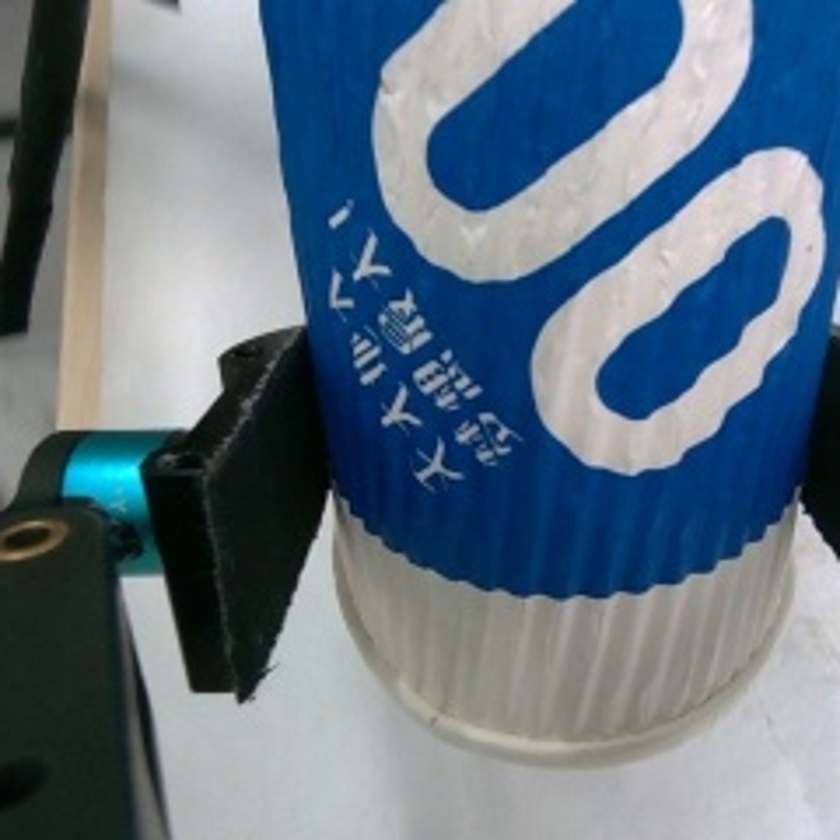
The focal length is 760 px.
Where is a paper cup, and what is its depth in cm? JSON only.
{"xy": [568, 166], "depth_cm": 6.9}
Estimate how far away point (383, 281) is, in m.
0.078
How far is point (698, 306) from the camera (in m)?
0.076
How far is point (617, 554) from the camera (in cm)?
8.7
